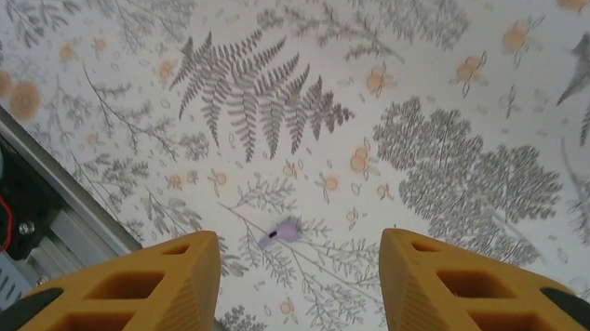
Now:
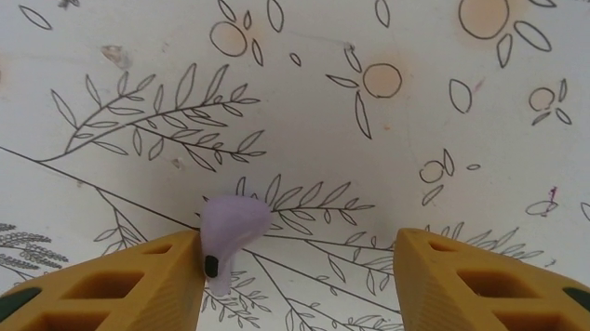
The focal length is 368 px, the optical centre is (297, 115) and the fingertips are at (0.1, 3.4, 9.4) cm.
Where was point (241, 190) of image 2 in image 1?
[288, 221]
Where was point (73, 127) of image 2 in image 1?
[241, 197]
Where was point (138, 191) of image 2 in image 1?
[256, 221]
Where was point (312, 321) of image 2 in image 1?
[312, 286]
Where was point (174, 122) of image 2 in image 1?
[270, 196]
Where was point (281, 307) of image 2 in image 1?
[300, 277]
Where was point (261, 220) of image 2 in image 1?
[294, 234]
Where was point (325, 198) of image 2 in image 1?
[315, 225]
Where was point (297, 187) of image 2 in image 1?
[306, 220]
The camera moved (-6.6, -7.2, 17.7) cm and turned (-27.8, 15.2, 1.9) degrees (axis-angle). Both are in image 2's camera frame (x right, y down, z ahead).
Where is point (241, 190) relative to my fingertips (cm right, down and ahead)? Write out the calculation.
Same point in image 1: (288, 221)
Lens distortion: small
Without the rotation = (288, 221) rotated by (27.8, -15.2, -1.9) degrees = (187, 40)
Disparity in y = 40 - 190 = -150 px
Pixels from centre = 40 - 115 = -75 px
Depth = (focal length * move down - pixels from centre * move ahead) / disparity = (368 * (-7.2) - (-75) * 17.7) / (-150) = (-2649.6 - (-1327.5)) / (-150) = -1322.1 / (-150) = 8.8 cm
Right of the camera = (x - centre x) * depth / focal length = (241 - 297) * 8.8 / 368 = -1.3 cm
Down from the camera = (y - centre y) * depth / focal length = (190 - 115) * 8.8 / 368 = 1.8 cm
From the fingertips = (right, down, depth) - fingertips = (-1.3, 1.8, 8.8) - (0.1, 3.4, 9.4) = (-1.4, -1.6, -0.6) cm
Would the fingertips close on that exact spot? maybe
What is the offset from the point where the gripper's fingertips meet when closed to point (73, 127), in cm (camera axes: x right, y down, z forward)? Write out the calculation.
Same point in image 1: (241, 197)
Lens distortion: small
Without the rotation = (241, 197) rotated by (27.8, -15.2, -1.9) degrees = (131, 17)
Disparity in y = 17 - 127 = -110 px
Pixels from centre = 17 - 115 = -98 px
Depth = (focal length * move down - pixels from centre * move ahead) / disparity = (368 * (-7.2) - (-98) * 17.7) / (-110) = (-2649.6 - (-1734.6)) / (-110) = -915 / (-110) = 8.3 cm
Right of the camera = (x - centre x) * depth / focal length = (73 - 297) * 8.3 / 368 = -5.1 cm
Down from the camera = (y - centre y) * depth / focal length = (127 - 115) * 8.3 / 368 = 0.3 cm
From the fingertips = (right, down, depth) - fingertips = (-5.1, 0.3, 8.3) - (0.1, 3.4, 9.4) = (-5.2, -3.1, -1.1) cm
Would the fingertips close on that exact spot? no
